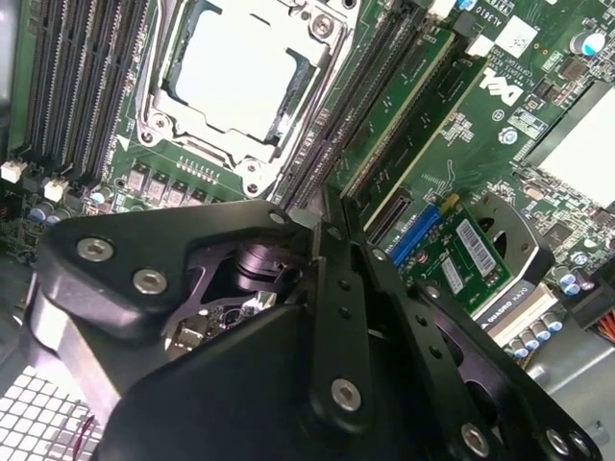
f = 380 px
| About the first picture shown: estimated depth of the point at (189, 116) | 6.7 inches |
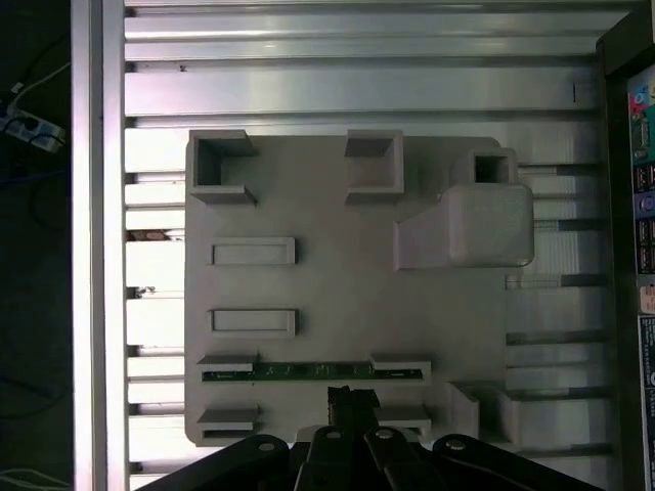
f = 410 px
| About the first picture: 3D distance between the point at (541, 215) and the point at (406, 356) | 6.0 inches |
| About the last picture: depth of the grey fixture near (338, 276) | 10.7 inches |
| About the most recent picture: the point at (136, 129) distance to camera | 11.1 inches |
